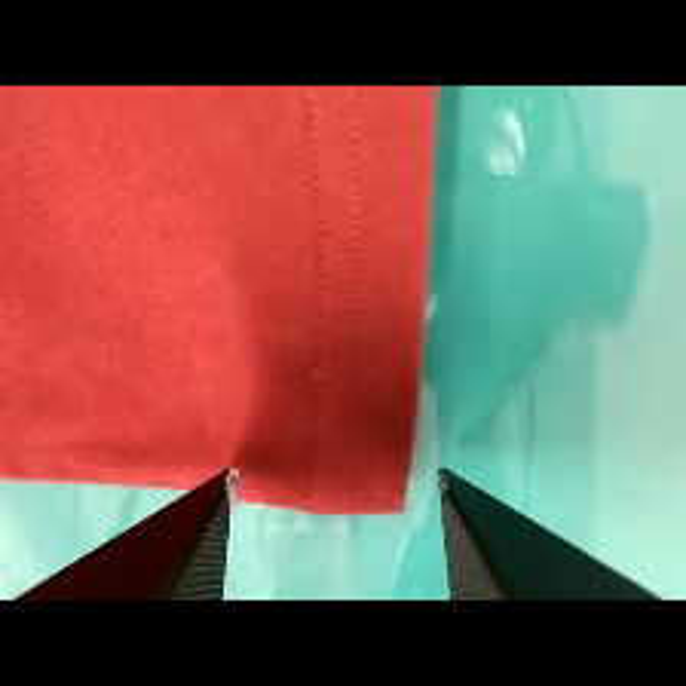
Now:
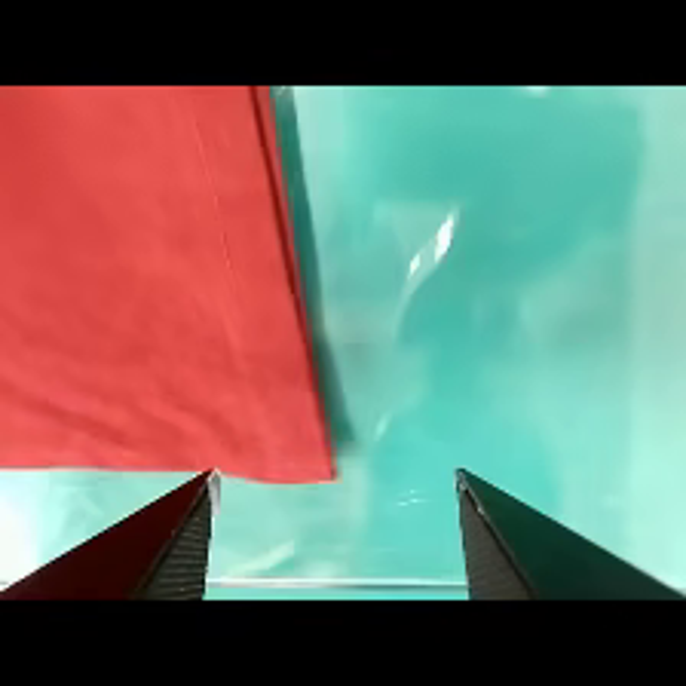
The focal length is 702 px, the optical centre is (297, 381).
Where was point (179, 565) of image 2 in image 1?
on the gripper
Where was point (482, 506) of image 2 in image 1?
on the gripper
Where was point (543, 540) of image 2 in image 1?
on the gripper
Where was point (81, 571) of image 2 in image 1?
on the gripper
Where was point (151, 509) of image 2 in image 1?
on the gripper
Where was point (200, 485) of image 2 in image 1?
on the gripper
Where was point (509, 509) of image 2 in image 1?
on the gripper
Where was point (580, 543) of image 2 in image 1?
on the gripper
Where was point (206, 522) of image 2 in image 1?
on the gripper
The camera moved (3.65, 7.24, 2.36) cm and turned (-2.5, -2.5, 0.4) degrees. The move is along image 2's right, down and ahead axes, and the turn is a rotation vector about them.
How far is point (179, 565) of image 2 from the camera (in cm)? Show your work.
In image 1: it moves with the camera, so can't triangulate
Depth: about 13.5 cm
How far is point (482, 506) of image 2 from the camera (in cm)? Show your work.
In image 1: it moves with the camera, so can't triangulate
Depth: about 14.7 cm
